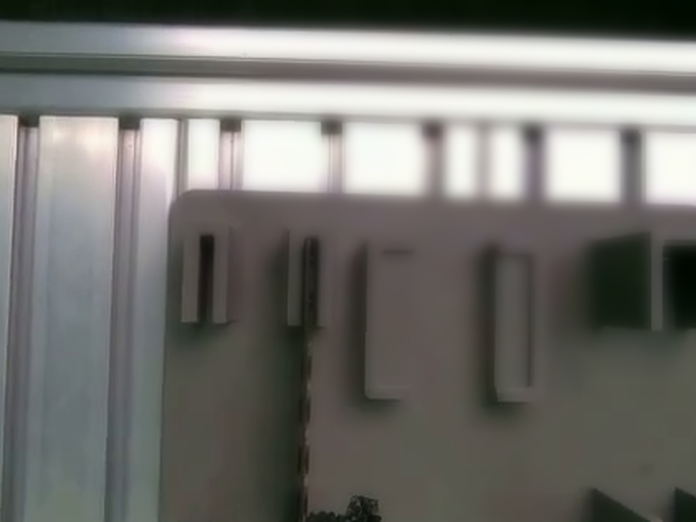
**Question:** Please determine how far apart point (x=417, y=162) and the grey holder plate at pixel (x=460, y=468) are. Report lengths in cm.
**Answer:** 11.8 cm.

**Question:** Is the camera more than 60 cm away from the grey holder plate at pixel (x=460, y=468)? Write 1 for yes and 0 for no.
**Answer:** 0

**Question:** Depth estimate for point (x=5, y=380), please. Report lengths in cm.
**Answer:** 23.8 cm.

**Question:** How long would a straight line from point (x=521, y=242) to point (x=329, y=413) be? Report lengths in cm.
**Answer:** 9.7 cm.

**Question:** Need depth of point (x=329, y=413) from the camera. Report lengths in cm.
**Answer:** 24.5 cm.

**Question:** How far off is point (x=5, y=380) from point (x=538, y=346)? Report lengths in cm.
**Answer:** 19.9 cm.

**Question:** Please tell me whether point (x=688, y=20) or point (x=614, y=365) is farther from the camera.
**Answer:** Point (x=688, y=20).

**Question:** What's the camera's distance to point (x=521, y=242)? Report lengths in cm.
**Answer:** 25.5 cm.

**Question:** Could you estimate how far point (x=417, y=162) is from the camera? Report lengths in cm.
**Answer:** 26.0 cm.

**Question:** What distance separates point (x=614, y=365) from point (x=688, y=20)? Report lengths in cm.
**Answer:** 110.6 cm.

